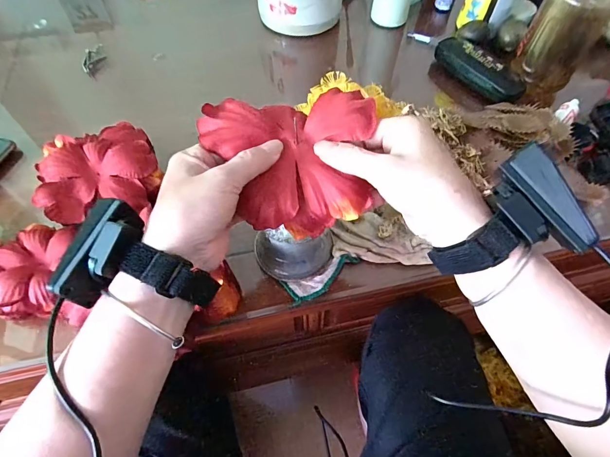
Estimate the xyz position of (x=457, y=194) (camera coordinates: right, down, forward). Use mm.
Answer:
(99, -22, 238)

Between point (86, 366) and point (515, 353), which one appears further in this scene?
point (515, 353)

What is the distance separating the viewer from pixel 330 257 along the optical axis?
0.409 m

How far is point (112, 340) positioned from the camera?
0.215 metres

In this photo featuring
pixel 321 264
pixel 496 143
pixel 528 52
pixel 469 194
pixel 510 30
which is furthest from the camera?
pixel 510 30

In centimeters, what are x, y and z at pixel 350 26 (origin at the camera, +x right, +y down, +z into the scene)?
(9.8, -43.1, 77.9)

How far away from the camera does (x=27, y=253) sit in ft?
1.280

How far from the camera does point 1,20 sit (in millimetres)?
1679

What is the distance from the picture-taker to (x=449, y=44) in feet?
1.924

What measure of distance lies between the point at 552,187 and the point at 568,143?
329 mm

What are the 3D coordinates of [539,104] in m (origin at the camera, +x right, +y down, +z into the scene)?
(0.356, -0.189, 0.558)

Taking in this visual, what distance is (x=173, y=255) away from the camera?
0.230 meters

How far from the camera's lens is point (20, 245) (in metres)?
0.387

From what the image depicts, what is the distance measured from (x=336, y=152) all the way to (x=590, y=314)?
7.86 inches

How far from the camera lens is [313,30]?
64.5cm

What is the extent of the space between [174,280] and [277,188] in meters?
0.103

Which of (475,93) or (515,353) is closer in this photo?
(515,353)

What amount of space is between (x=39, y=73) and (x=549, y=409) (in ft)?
7.822

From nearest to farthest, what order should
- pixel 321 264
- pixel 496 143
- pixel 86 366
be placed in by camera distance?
pixel 86 366
pixel 321 264
pixel 496 143

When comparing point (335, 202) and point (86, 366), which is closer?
point (86, 366)

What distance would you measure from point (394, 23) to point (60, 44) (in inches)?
73.51

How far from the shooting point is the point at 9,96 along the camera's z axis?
72.18 inches

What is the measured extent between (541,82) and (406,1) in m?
0.270
